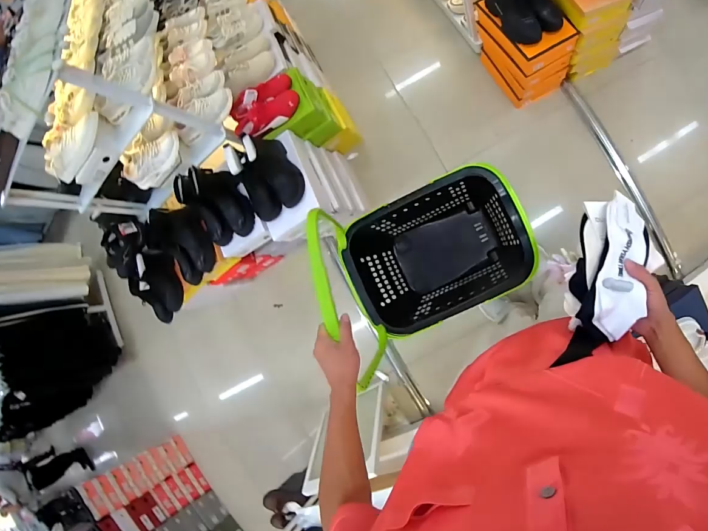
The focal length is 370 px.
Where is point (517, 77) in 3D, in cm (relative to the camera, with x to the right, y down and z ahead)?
(54.8, -66.3, 109.1)

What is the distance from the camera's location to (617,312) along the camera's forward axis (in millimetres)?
386

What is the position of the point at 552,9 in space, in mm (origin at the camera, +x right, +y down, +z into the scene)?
(539, -751, 778)

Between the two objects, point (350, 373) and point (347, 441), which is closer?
point (347, 441)

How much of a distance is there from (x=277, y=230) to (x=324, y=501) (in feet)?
3.022

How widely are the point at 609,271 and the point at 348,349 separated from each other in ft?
1.333

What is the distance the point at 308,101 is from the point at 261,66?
0.243 m

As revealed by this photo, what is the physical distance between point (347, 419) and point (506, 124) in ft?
4.045

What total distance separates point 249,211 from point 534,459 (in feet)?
3.736

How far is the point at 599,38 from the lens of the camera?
86.9 centimetres

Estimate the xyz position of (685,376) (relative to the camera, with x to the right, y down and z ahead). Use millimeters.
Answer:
(415, 160, 323)

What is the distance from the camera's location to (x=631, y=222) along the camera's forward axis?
16.52 inches

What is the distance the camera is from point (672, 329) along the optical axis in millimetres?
369

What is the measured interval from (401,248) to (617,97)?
123.2 cm

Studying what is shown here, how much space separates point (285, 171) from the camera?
116.2cm

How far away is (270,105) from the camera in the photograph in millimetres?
1160

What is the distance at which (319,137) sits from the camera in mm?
1347

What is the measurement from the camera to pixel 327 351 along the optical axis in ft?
1.886

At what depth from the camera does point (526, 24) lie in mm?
815
